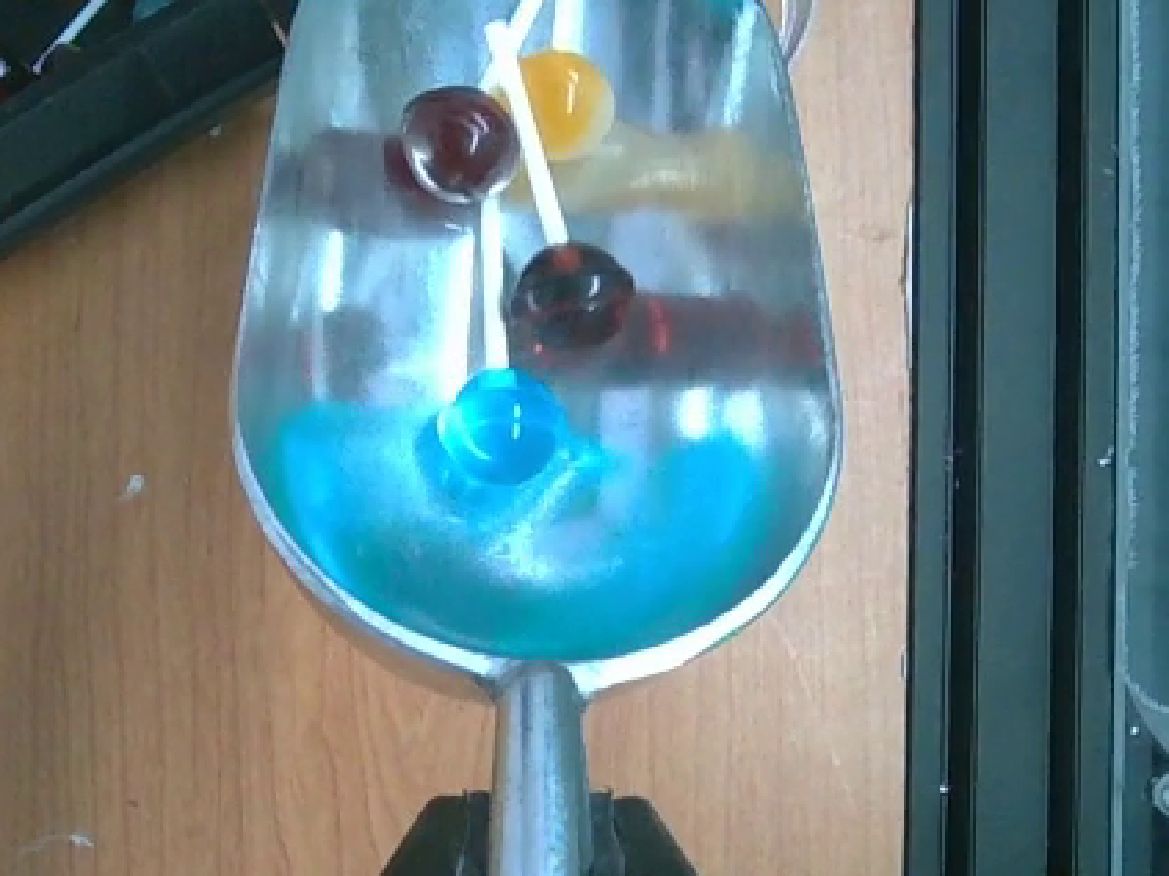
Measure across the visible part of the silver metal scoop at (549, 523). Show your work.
Real size ≈ 5.5 cm
Edge pixels: (261, 523), (822, 523)
Apparent size = 822 - 261 = 561 px
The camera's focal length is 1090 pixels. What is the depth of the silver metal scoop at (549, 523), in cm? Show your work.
Distance from the camera = focal length · real size / apparent size = 1090 · 5.5 / 561 = 10.7 cm
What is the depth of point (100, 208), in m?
0.277
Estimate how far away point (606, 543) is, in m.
0.110
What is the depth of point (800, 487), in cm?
11.0
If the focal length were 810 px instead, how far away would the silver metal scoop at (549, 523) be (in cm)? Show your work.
Distance from the camera = focal length · real size / apparent size = 810 · 5.5 / 561 = 7.9 cm
